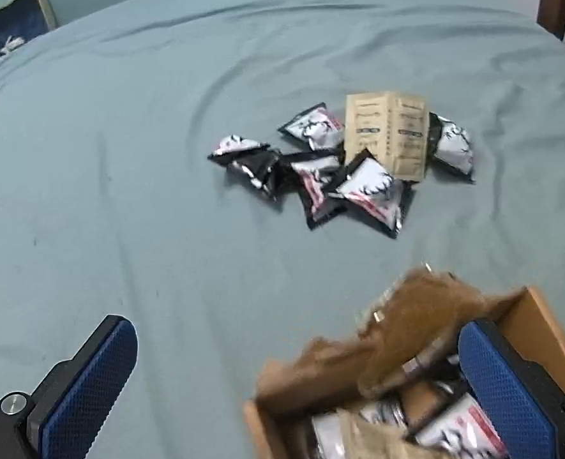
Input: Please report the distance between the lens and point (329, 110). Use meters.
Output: I'd estimate 0.413 metres.
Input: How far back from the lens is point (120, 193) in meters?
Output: About 0.379 metres.
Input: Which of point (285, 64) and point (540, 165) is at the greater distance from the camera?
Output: Point (285, 64), I'd say.
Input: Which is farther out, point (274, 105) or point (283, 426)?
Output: Farther: point (274, 105)
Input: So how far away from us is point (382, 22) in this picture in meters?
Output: Depth: 0.523 metres.
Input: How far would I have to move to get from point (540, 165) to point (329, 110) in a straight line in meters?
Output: Best guess: 0.233 metres.
